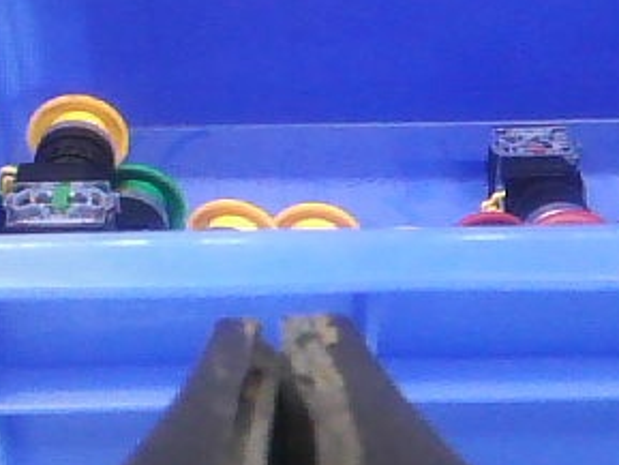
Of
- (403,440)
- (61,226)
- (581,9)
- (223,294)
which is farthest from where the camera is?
(581,9)

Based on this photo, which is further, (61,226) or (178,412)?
(61,226)

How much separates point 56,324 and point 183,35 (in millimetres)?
316

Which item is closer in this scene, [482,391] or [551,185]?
[482,391]

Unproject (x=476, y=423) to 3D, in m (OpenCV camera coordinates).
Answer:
(0.029, 0.033, 0.191)

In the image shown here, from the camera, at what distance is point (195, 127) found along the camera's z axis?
49.8 centimetres

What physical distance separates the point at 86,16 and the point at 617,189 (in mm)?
247

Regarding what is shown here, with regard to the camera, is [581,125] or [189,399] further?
[581,125]

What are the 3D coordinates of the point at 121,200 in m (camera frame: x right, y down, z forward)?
(-0.070, -0.012, 0.388)

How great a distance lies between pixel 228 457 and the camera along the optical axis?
8.4cm

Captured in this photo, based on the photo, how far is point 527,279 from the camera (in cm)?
16.4

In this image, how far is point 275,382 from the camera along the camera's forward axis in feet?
0.34

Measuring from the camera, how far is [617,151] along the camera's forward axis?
0.49 meters

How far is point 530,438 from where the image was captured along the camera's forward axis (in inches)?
7.67

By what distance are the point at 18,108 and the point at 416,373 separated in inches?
13.40

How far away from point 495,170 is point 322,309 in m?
0.29

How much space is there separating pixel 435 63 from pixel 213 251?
1.100 feet

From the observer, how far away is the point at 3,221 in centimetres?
37.3

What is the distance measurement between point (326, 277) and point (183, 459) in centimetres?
8.2

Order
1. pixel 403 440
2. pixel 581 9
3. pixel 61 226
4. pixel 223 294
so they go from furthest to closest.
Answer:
1. pixel 581 9
2. pixel 61 226
3. pixel 223 294
4. pixel 403 440

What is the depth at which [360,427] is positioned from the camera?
0.290ft

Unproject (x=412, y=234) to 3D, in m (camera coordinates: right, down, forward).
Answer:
(0.016, 0.000, 0.170)

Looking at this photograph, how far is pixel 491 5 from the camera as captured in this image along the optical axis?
469mm
